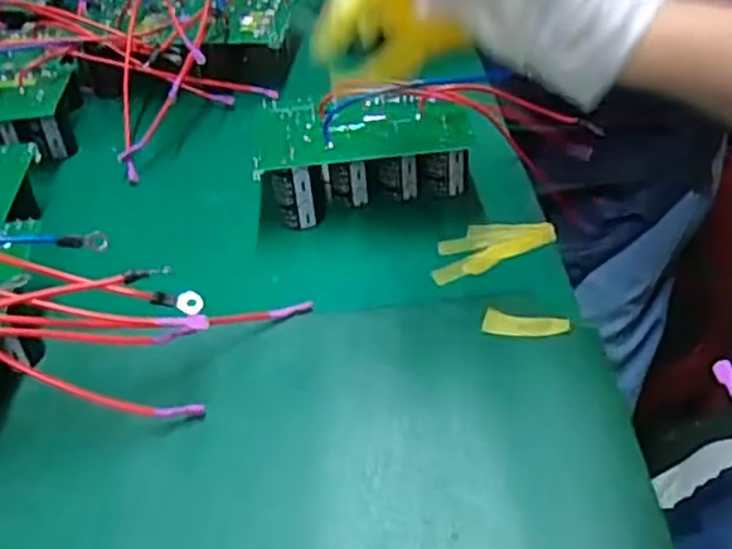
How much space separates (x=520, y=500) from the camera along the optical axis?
14.10 inches

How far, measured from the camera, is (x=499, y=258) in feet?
1.649

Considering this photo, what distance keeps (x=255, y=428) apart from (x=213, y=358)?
0.061 m

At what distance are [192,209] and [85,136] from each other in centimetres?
17.0

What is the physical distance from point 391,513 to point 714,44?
289 mm

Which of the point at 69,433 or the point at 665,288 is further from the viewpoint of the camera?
the point at 665,288

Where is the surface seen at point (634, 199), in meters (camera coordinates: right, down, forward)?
(0.317, -0.088, 0.886)

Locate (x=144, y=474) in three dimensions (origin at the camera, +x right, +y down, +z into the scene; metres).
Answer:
(-0.115, 0.103, 0.388)

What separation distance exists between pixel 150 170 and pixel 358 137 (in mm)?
196

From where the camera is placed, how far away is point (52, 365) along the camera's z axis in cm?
43.3

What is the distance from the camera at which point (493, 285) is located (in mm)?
487

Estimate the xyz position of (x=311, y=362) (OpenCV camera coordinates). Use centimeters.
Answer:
(-3.2, 5.2, 44.3)

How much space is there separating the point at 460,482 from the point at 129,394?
0.190 meters

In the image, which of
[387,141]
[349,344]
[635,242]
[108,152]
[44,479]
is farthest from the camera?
[635,242]

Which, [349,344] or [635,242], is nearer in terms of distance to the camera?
[349,344]

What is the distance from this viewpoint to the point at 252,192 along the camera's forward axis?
0.584 m

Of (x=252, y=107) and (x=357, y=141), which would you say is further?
(x=252, y=107)

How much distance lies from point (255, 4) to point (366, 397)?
510 mm

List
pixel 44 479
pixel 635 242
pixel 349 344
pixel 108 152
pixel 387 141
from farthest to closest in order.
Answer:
pixel 635 242 > pixel 108 152 > pixel 387 141 > pixel 349 344 > pixel 44 479

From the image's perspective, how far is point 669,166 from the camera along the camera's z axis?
890 millimetres

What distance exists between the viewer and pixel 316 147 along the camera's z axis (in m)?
0.533

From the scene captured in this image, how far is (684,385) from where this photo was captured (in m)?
1.214

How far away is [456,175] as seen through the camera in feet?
1.836
